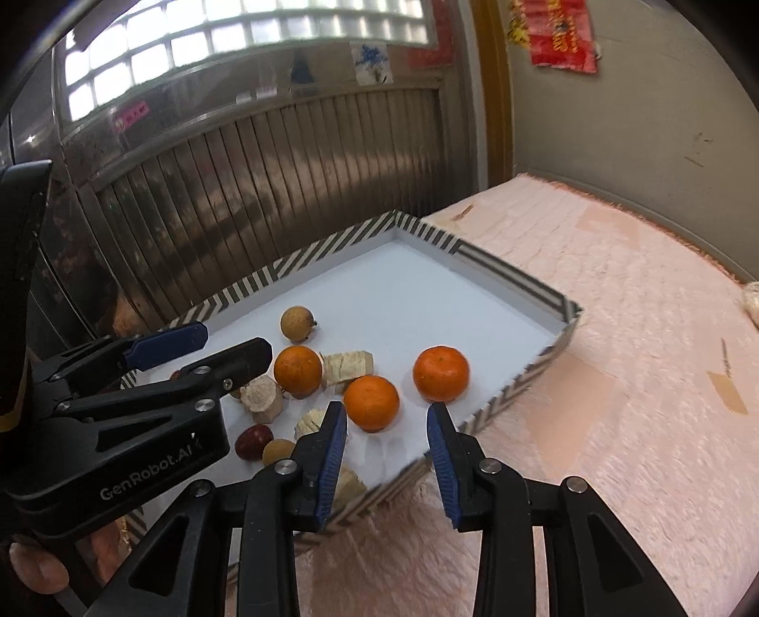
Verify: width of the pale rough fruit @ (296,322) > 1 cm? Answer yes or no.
Yes.
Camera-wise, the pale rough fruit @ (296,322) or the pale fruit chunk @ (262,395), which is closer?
The nearer one is the pale fruit chunk.
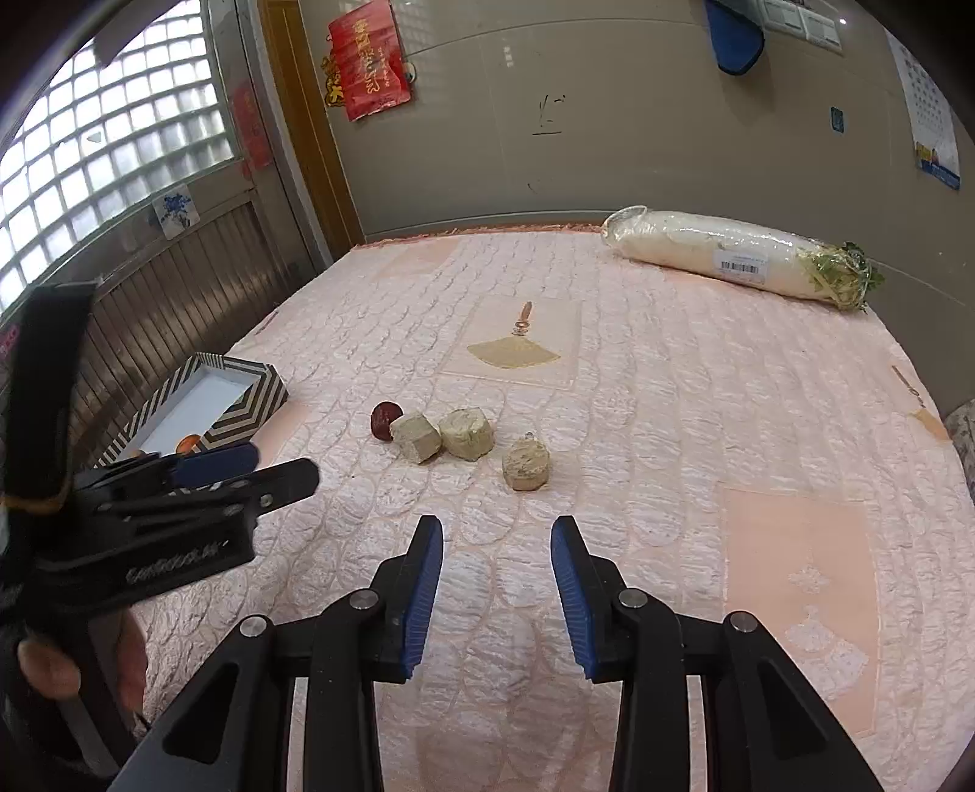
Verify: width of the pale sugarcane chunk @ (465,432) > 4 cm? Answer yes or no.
No.
